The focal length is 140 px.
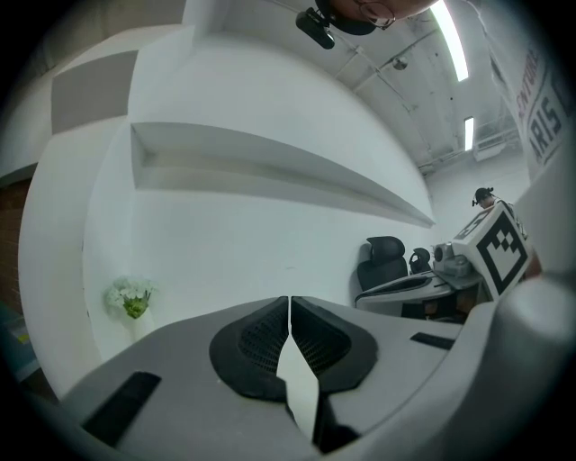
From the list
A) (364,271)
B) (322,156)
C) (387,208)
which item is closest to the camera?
(322,156)

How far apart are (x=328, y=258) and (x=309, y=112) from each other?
2.396 ft

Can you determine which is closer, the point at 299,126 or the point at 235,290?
the point at 235,290

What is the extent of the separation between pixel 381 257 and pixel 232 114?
993 millimetres

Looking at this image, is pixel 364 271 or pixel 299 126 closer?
pixel 299 126

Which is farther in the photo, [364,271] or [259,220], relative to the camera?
[364,271]

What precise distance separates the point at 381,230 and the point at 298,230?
31.97 inches

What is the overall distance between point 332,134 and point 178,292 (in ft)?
3.022

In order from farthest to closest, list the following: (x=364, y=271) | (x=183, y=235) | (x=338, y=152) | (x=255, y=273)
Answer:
(x=364, y=271) > (x=338, y=152) > (x=255, y=273) > (x=183, y=235)

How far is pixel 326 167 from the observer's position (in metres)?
0.590

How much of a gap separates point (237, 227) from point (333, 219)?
491 mm

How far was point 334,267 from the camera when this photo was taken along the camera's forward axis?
0.649 meters

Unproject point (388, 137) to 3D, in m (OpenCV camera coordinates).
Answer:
(1.316, -1.218, 1.348)

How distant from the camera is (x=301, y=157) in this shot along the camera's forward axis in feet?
1.674

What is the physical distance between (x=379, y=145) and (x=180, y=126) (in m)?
1.421

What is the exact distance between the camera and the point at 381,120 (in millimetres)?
1475

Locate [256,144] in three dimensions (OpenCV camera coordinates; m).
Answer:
(-0.110, -0.295, 0.421)

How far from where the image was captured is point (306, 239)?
59.8 cm

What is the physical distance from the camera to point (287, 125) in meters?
0.451

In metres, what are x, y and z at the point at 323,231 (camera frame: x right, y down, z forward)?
(0.172, 0.012, 0.656)

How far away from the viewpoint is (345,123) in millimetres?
715

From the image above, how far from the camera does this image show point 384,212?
1.082m

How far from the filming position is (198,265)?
37.8 cm
